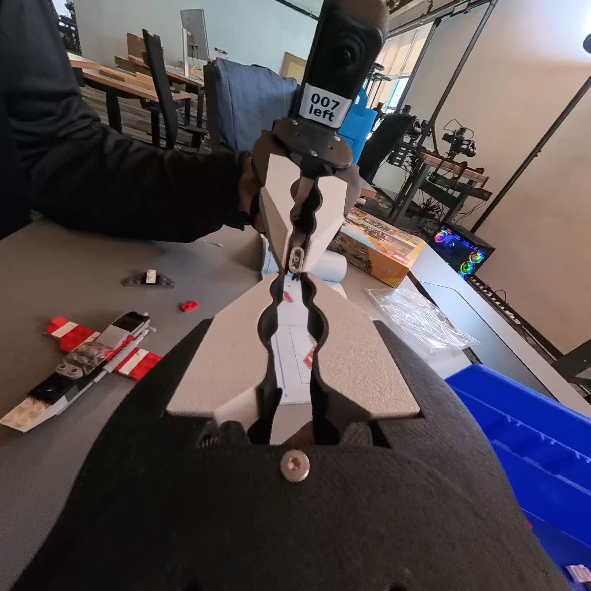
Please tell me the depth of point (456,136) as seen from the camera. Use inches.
Roughly 93.6 in.
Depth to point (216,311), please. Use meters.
Point (216,311) sits about 0.277 m away.
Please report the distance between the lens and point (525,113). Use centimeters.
Roughly 253.3 cm from the viewpoint.
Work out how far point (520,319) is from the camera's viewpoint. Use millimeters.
Somewhere near 2269 mm.
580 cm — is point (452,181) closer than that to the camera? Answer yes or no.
Yes
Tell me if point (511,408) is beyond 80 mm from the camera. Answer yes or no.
Yes
